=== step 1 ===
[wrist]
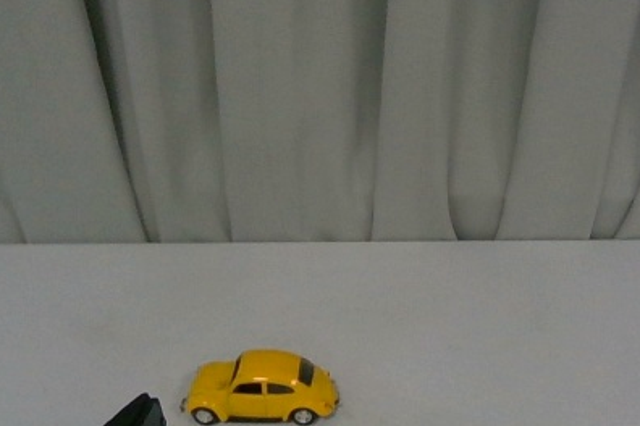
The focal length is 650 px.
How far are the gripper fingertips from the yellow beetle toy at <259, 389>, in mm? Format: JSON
{"value_mm": 322}
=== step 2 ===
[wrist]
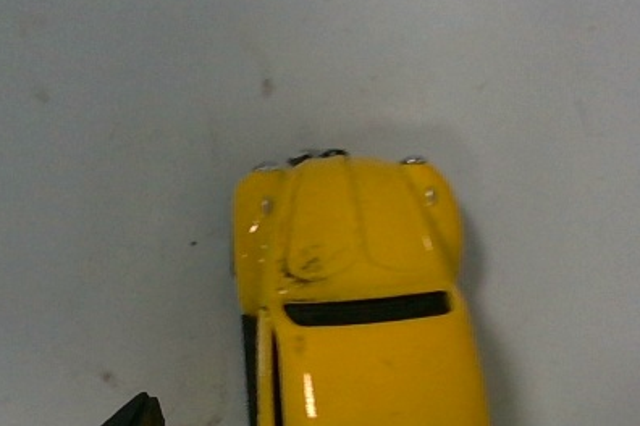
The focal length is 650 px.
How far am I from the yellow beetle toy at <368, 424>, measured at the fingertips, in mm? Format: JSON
{"value_mm": 6}
